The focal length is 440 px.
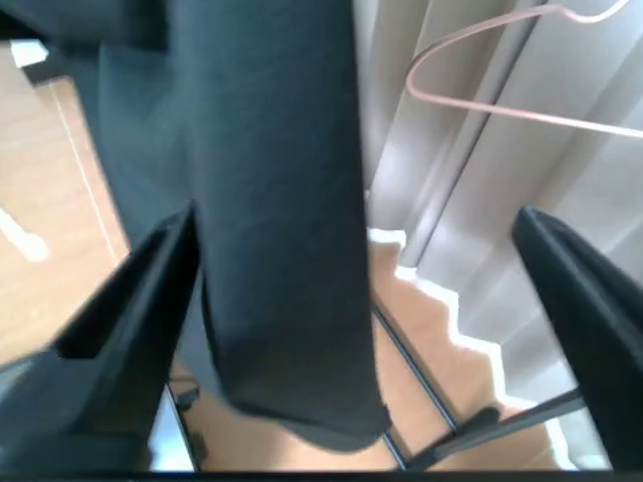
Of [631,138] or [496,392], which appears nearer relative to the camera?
[631,138]

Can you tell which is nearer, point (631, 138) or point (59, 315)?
point (631, 138)

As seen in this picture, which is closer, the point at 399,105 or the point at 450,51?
the point at 450,51

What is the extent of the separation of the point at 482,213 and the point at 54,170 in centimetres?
136.6

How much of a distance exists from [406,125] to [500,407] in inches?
31.37

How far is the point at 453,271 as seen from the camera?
1205mm

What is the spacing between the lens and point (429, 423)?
3.692ft

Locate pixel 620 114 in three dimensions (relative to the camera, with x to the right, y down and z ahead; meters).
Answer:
(0.429, -0.181, 0.604)

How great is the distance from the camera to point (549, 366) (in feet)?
3.116

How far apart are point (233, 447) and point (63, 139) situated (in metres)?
1.211

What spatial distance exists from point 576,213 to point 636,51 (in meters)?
0.268

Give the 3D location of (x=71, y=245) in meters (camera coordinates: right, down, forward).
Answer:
(-0.757, 0.015, 1.306)

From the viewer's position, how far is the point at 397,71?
1.017m

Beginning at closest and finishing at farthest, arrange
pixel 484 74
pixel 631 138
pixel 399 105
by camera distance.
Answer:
pixel 631 138, pixel 484 74, pixel 399 105

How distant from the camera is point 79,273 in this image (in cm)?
125.8

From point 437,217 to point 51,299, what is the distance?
42.56 inches

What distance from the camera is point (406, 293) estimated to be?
133.2cm

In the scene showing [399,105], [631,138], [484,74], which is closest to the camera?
[631,138]

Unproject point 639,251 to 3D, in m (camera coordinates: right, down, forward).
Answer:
(0.522, 0.017, 0.689)

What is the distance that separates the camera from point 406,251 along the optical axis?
1263mm

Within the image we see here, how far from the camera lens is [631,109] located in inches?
22.81

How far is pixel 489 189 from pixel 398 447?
682 mm

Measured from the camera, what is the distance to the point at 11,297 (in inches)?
47.21
